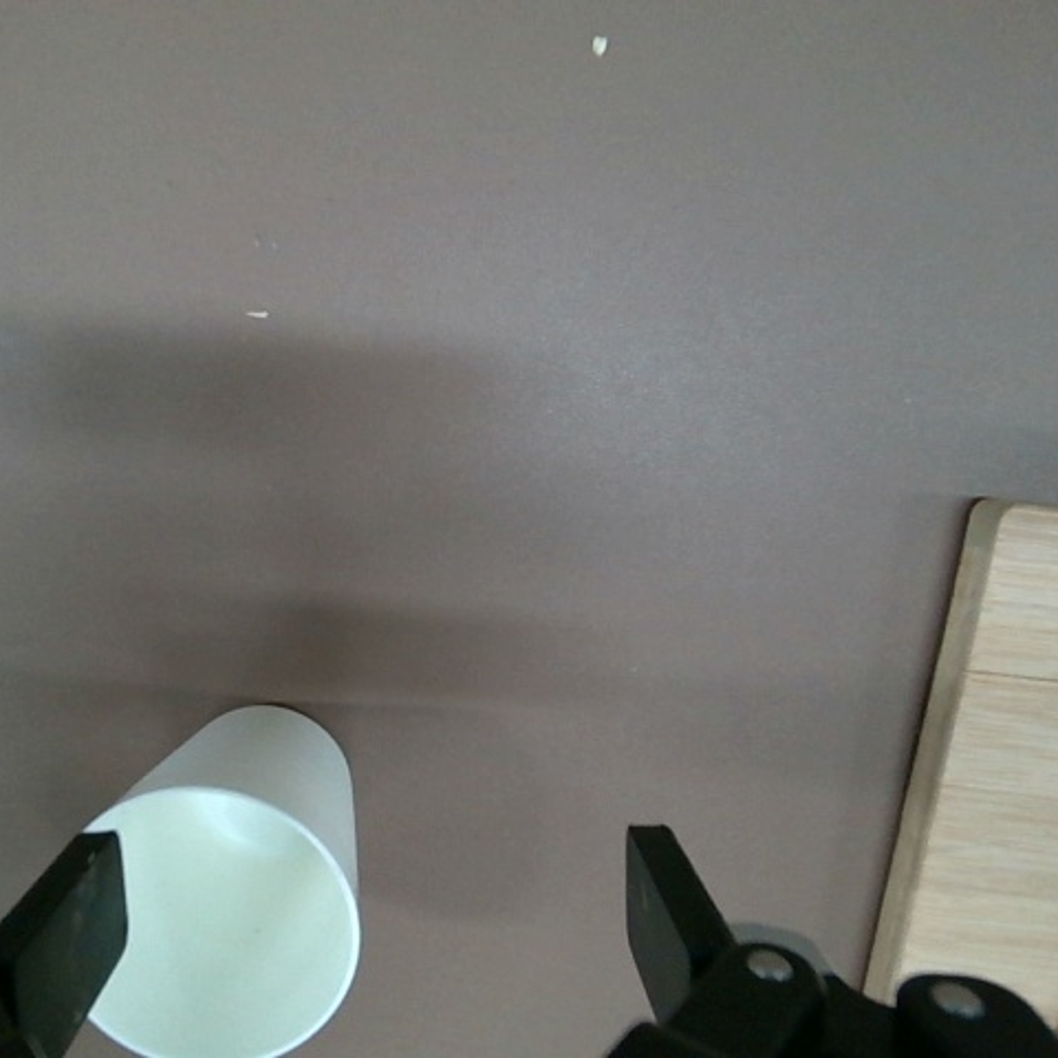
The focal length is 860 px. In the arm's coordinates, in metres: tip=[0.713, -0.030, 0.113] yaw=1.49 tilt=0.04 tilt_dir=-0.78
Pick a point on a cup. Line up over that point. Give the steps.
Cup: at (232, 893)
Where the gripper would land: (403, 663)
Offset right in the image ≈ -0.054 m
Offset up in the image ≈ -0.067 m
Image right, in the arm's axes = (cos(yaw), sin(yaw)) = (cos(1.49), sin(1.49)) = (0.081, 0.997)
Image up, in the arm's axes = (-sin(yaw), cos(yaw)) = (-0.997, 0.081)
Move = offset right × image right + offset up × image up = -0.054 × (0.081, 0.997) + (-0.067) × (-0.997, 0.081) = (0.062, -0.059) m
Target = tip + move = (0.713, -0.030) + (0.062, -0.059) = (0.775, -0.089) m
Length of the move = √(0.062² + (-0.059)²) = 0.086 m
Already lined up (within 0.02 m)? 0.086 ≥ 0.02, so no
